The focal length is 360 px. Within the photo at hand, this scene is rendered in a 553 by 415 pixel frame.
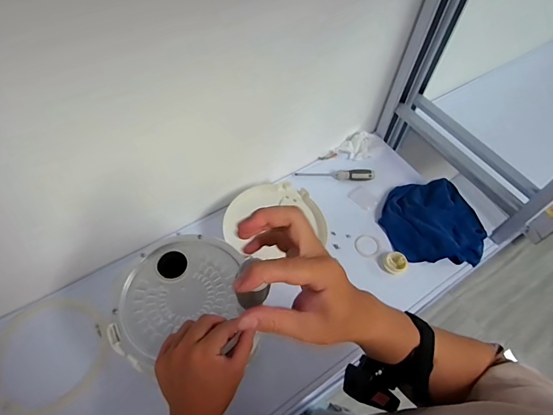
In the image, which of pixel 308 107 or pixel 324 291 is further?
pixel 308 107

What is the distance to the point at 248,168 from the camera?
83.7 centimetres

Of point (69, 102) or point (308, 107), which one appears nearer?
point (69, 102)

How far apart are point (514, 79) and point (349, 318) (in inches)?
26.61

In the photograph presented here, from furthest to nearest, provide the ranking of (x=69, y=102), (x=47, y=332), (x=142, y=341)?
(x=69, y=102)
(x=47, y=332)
(x=142, y=341)

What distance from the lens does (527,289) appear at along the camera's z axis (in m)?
1.923

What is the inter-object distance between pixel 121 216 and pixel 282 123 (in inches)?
15.78

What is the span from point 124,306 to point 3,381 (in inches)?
10.94

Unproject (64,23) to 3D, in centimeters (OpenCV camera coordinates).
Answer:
(-38.4, -33.4, 66.1)

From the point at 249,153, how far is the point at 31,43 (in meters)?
0.444

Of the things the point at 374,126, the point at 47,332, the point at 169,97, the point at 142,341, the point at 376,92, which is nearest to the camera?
the point at 142,341

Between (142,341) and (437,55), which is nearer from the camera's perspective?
(142,341)

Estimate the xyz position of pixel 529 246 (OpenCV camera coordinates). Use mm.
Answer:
(1305, 199, 1848)

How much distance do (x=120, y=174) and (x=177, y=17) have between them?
13.28 inches

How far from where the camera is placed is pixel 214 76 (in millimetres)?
779

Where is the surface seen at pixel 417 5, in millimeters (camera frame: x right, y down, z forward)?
(270, -387, 689)

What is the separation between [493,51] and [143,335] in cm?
81.9

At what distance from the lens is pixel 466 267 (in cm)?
76.5

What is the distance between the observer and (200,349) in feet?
1.343

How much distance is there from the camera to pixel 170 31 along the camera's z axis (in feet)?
2.406

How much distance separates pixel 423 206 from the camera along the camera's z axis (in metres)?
0.796

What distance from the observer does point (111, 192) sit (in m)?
0.746

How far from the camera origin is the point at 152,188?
0.781 meters
